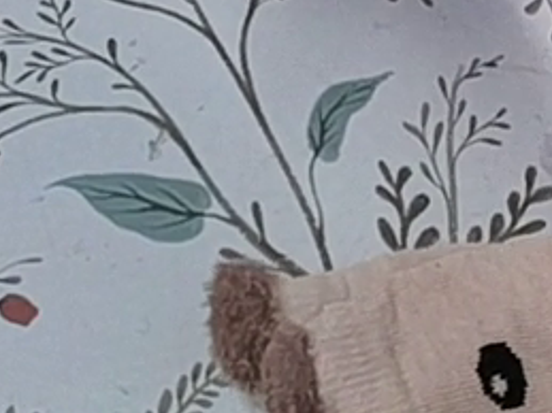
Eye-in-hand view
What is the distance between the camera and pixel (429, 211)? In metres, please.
0.139 m
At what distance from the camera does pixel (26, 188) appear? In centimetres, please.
14.6 cm
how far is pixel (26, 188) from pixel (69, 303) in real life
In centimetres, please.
3.0 cm
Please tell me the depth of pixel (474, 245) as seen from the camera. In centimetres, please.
12.2 cm
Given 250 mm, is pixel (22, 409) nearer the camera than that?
yes
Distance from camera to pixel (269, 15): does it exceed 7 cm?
yes
